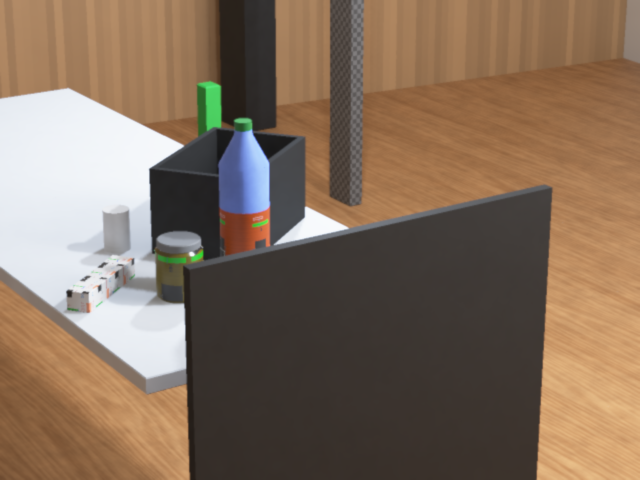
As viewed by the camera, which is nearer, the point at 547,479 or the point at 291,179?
the point at 291,179

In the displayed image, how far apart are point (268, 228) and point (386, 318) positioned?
1.277 feet

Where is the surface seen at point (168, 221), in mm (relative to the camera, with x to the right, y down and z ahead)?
(-285, -35, 2997)

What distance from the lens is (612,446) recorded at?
12.207 feet

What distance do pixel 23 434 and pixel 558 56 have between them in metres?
4.025

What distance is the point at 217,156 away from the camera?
3.244 m

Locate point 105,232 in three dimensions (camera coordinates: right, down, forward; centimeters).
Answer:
(-40.8, -1.4, 303.0)

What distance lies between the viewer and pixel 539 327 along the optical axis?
271.9cm

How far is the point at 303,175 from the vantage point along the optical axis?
319.0 cm

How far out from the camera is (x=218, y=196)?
2942mm

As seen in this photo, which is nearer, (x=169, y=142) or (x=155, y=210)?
(x=155, y=210)

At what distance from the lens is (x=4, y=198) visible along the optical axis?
10.961 ft

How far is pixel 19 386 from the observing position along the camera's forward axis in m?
4.023

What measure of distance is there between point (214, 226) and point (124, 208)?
0.631 feet

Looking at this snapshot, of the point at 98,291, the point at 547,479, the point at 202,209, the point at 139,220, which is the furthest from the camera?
the point at 547,479

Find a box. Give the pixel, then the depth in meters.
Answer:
(100, 284), 2.785 meters

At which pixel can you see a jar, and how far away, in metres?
[172, 262], 2.767 metres

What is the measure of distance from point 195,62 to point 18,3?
76.8 centimetres

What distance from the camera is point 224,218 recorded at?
279.9cm
